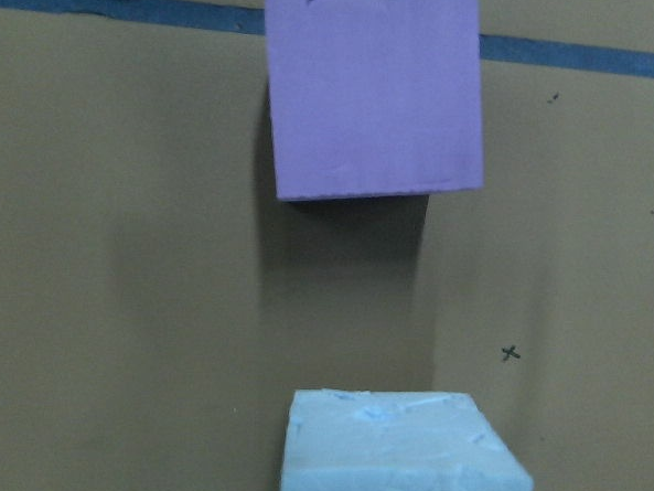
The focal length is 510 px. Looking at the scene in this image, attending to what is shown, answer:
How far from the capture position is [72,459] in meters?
0.204

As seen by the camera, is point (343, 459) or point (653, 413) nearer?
point (343, 459)

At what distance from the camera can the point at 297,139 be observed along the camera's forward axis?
0.145m

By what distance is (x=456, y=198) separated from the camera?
0.680 ft

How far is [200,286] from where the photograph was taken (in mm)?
203

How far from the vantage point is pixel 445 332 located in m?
0.211

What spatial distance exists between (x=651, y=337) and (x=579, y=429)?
0.166 feet

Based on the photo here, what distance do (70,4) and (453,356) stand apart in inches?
7.99

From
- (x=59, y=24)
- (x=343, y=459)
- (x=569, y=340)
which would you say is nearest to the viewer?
(x=343, y=459)

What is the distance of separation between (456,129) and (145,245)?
0.125 metres

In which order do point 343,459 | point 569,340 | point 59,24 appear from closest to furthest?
point 343,459 < point 59,24 < point 569,340

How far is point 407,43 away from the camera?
5.65 inches

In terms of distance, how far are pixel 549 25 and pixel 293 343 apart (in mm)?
165

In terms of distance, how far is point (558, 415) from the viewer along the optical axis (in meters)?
0.216

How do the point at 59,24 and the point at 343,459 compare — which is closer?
the point at 343,459

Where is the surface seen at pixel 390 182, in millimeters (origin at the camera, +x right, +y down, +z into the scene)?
(18, -18, 147)

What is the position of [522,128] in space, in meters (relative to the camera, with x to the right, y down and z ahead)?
(0.080, -0.048, 0.207)

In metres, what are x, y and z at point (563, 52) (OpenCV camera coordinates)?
(0.096, -0.079, 0.206)

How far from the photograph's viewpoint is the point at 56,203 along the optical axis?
19.7 cm

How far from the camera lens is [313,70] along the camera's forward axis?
14.3 centimetres

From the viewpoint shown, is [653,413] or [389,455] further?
[653,413]

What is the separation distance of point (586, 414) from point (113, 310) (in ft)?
0.662

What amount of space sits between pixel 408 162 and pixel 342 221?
2.47 inches
